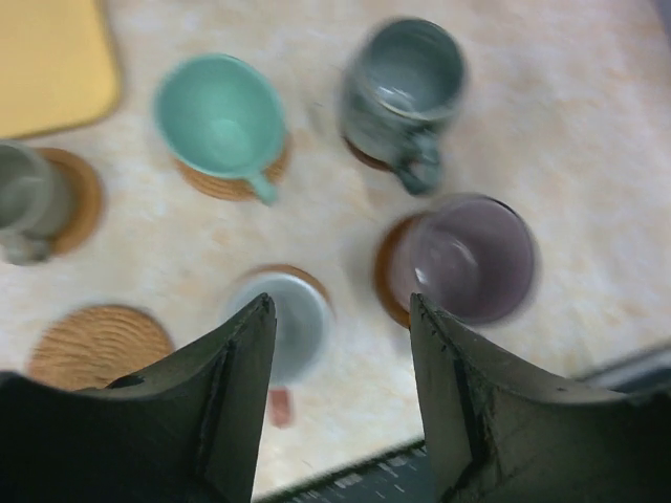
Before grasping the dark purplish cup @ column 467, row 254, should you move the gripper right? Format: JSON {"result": true}
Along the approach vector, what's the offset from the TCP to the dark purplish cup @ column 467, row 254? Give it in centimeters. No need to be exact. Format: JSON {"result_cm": 14}
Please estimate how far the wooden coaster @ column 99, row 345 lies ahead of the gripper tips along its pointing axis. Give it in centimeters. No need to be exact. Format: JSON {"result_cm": 6}
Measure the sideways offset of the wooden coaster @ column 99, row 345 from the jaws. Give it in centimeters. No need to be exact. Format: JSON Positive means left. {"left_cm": 19}
